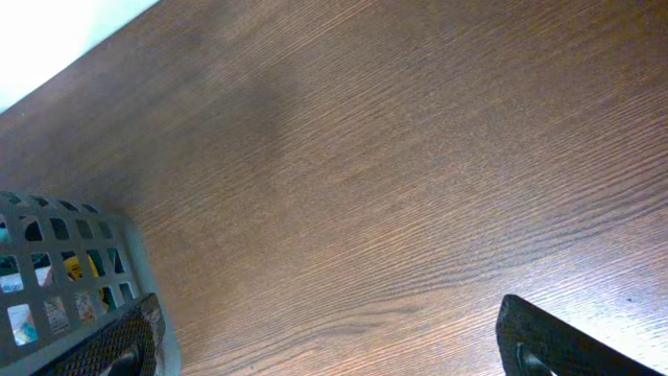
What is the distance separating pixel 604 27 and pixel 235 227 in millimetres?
377

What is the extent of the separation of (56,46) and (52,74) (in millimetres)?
49

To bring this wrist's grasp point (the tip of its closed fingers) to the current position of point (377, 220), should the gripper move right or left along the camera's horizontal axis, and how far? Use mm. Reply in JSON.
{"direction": "right", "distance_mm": 43}

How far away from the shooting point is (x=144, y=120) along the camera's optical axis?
0.386 meters

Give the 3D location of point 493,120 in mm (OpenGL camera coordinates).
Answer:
(142, 58, -296)

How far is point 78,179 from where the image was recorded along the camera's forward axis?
0.403 metres

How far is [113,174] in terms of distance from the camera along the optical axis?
39.1cm

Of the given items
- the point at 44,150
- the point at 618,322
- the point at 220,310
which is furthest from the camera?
the point at 44,150

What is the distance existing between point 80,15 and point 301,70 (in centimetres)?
26.0

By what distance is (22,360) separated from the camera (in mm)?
212

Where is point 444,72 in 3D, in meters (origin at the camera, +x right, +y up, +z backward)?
(0.104, 0.105, -0.310)

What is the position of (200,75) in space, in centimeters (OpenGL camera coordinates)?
(-14.4, 12.3, -37.3)

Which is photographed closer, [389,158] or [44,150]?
[389,158]

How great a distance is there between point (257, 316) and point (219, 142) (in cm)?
18.3

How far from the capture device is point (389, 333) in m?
0.302

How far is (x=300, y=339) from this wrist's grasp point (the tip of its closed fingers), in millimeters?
255

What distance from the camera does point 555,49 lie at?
0.289m

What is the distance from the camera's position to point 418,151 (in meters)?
0.310

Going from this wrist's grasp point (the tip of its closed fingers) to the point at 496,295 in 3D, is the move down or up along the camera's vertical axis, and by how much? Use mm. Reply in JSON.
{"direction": "down", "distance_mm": 57}

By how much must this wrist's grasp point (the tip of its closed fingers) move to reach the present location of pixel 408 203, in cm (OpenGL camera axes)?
(7.1, 2.0, -21.3)

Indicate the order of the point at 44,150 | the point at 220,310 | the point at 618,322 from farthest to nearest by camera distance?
the point at 44,150 > the point at 220,310 > the point at 618,322

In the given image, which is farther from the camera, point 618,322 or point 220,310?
point 220,310

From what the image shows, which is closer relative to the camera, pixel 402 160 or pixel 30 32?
pixel 402 160

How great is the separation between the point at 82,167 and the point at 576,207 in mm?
517

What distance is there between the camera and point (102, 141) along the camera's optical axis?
399 mm

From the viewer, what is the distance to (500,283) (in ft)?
0.932
